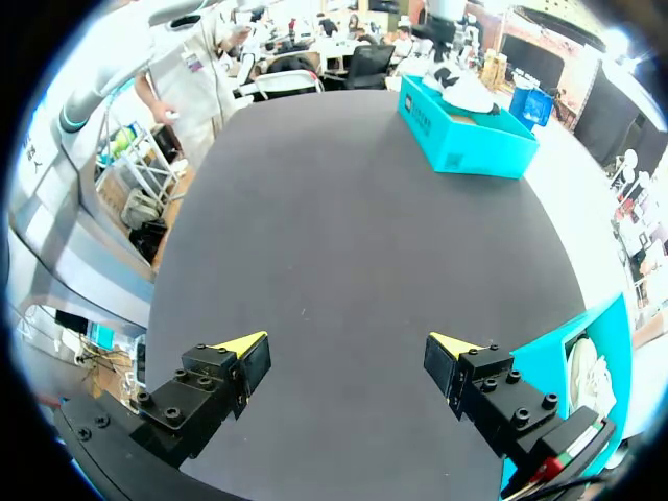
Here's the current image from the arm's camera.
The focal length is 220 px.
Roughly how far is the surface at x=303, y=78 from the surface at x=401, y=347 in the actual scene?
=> 148.4 centimeters
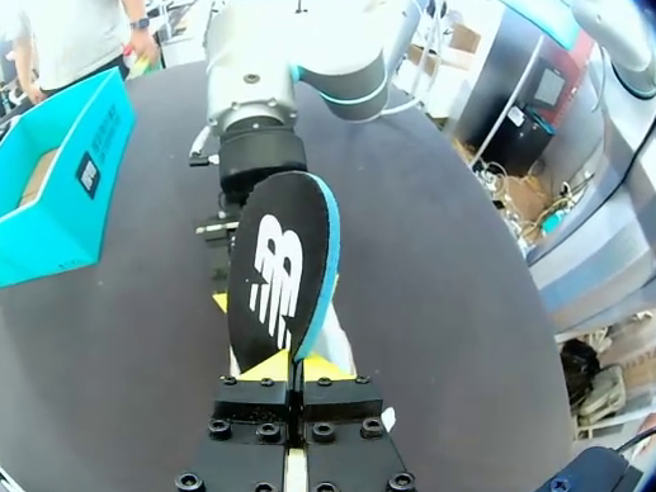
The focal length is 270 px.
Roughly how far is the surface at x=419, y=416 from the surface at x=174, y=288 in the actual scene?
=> 31.5 centimeters
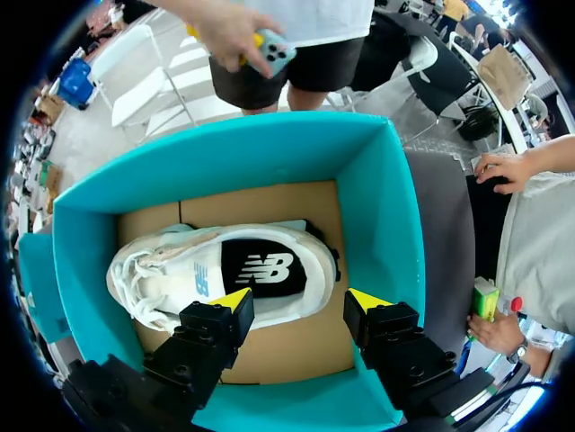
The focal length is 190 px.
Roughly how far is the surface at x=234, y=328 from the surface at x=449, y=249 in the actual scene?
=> 36.0 centimeters
